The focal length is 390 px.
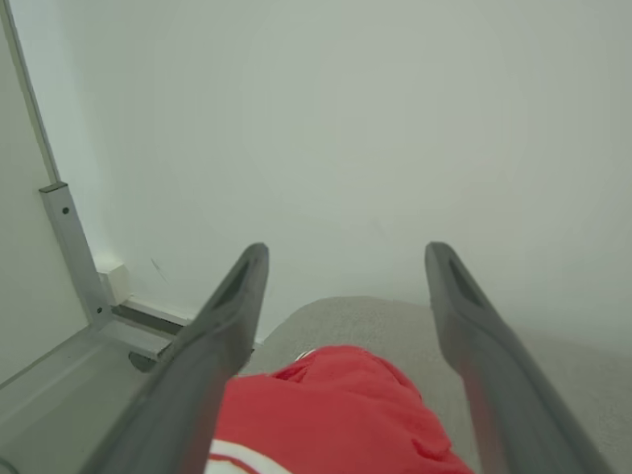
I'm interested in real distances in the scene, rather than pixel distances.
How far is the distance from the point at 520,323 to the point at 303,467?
42.0 centimetres

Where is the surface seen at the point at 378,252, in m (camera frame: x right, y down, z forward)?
(0.095, 0.023, 0.583)

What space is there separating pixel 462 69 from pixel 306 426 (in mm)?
422

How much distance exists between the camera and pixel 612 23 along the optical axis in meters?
0.38

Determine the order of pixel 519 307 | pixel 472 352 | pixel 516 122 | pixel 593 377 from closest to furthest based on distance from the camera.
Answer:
pixel 472 352 → pixel 593 377 → pixel 516 122 → pixel 519 307

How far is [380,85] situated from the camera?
501 mm

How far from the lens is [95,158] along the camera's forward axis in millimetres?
782

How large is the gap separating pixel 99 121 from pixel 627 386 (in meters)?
0.87

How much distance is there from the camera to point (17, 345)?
0.72 metres

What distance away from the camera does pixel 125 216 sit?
80.5 cm

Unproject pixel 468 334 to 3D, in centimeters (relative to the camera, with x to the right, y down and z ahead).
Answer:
(3.4, 2.2, 8.4)

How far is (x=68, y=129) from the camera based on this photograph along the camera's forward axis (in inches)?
29.52

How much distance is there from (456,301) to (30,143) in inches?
32.10

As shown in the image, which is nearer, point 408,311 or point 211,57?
point 408,311

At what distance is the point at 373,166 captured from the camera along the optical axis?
21.33 inches

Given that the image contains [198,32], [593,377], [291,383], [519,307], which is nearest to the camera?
[291,383]

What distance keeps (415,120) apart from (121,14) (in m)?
0.51

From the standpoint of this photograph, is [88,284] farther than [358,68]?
Yes

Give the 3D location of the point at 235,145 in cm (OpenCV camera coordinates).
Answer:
(-12.7, -14.5, 63.1)

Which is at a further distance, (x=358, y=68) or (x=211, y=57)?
(x=211, y=57)

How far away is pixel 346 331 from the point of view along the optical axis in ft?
1.38

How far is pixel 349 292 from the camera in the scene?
631mm

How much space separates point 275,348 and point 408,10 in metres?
0.42
